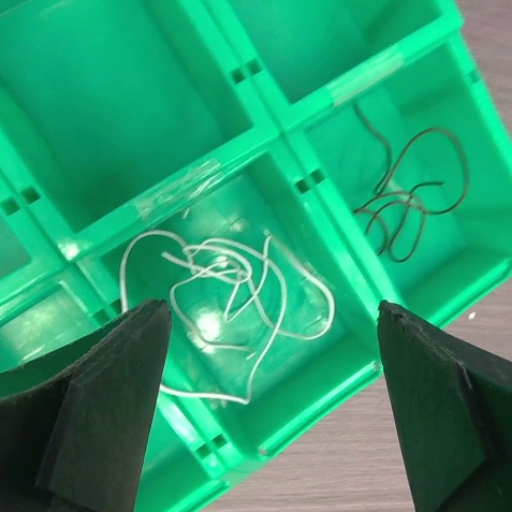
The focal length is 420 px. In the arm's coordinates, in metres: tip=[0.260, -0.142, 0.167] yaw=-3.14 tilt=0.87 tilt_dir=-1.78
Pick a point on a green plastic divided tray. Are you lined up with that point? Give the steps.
Green plastic divided tray: pixel (101, 122)
Spot straight below the gripper: (224, 279)
Error right in the image ≈ -0.078 m
Error up in the image ≈ 0.101 m
Image right, in the arm's axes = (cos(yaw), sin(yaw)) = (cos(-3.14), sin(-3.14)) = (-1.000, -0.002)
Image up, in the arm's axes = (-sin(yaw), cos(yaw)) = (0.002, -1.000)
Move = error right × image right + error up × image up = -0.078 × (-1.000, -0.002) + 0.101 × (0.002, -1.000) = (0.078, -0.101) m
Target = tip + move = (0.260, -0.142) + (0.078, -0.101) = (0.338, -0.243) m
Length of the move = √(0.078² + (-0.101)²) = 0.128 m
Lined up (within 0.02 m)? 0.128 ≥ 0.02, so no
